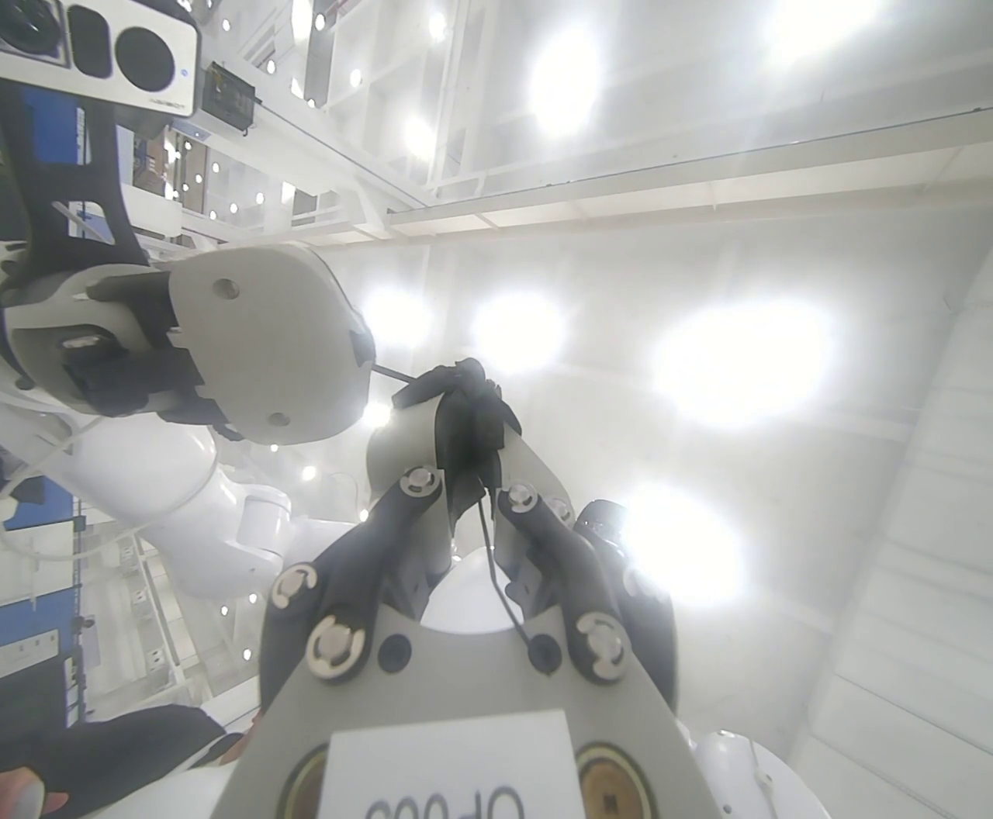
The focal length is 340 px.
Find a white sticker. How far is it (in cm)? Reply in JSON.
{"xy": [512, 766], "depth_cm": 5.0}
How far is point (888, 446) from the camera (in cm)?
408.0
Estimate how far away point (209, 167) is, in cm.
625.5
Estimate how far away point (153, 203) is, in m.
4.914
